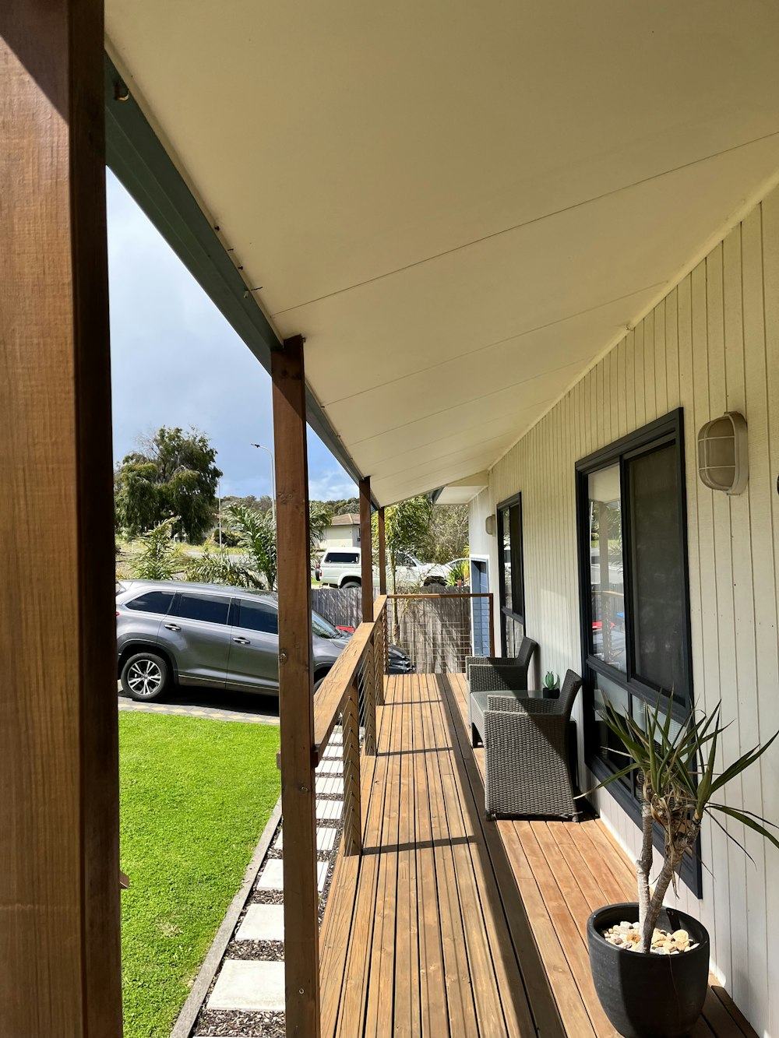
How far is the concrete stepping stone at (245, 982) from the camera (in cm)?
275.2
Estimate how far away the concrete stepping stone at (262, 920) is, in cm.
326.6
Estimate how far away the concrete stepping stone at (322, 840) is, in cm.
418.0
